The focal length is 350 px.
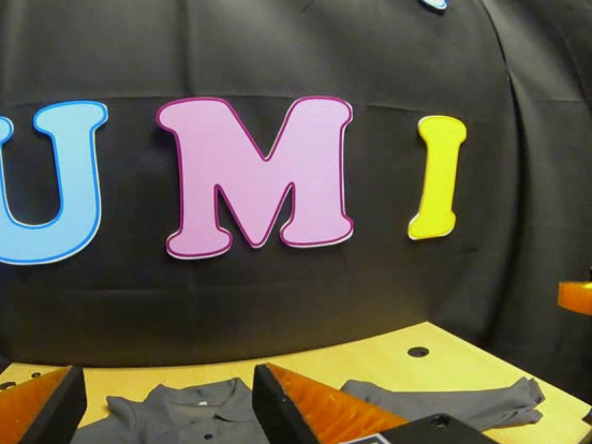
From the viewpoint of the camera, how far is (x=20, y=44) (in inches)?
14.81

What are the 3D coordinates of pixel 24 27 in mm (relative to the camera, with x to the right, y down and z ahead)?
(-435, -411, 371)

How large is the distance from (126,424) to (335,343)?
1.655 ft

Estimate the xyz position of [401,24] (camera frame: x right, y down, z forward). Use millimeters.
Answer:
(305, -508, 672)

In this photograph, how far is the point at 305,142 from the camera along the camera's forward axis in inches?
23.69

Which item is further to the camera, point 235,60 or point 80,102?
point 235,60

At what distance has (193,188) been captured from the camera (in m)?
0.546

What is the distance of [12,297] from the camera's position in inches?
18.75

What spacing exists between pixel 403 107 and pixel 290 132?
28.7cm

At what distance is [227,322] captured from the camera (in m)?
0.654

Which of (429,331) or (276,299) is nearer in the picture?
(276,299)

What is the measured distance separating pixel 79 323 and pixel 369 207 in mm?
637

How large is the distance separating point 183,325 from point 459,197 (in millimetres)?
718

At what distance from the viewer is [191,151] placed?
1.737 ft

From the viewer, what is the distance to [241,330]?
0.668m

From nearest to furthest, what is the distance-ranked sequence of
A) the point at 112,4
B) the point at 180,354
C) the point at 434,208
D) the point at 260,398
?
the point at 260,398 → the point at 112,4 → the point at 180,354 → the point at 434,208

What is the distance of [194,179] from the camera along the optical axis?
543 mm

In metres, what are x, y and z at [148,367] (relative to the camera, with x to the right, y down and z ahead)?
(-0.294, 0.367, 0.637)

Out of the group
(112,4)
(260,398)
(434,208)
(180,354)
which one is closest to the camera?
(260,398)

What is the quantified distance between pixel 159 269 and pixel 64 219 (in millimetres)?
198

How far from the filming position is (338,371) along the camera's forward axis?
0.688 meters

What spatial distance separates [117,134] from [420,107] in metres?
0.633
